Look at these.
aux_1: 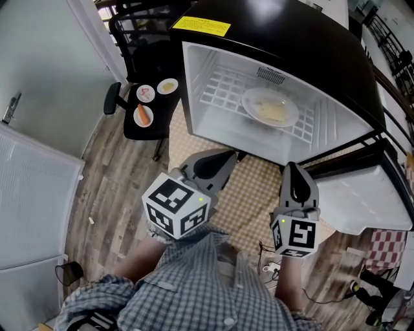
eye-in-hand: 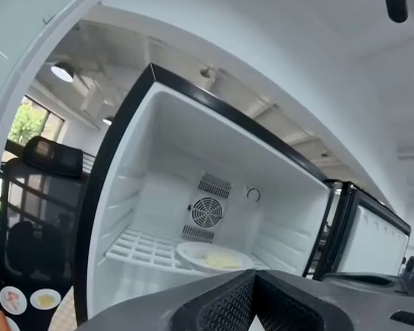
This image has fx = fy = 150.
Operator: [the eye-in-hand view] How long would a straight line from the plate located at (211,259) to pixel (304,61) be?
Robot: About 1.984m
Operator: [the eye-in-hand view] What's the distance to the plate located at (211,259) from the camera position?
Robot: About 0.267m
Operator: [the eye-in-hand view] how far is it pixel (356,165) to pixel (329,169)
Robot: About 2.410m
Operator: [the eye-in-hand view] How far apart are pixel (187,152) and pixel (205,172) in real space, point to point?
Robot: About 0.071m
